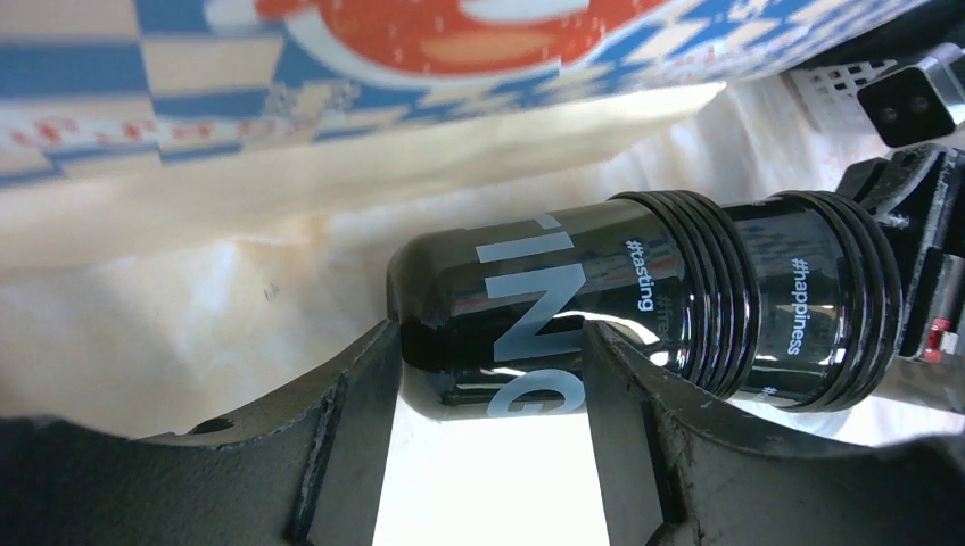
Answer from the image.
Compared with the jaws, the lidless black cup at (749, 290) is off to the right.
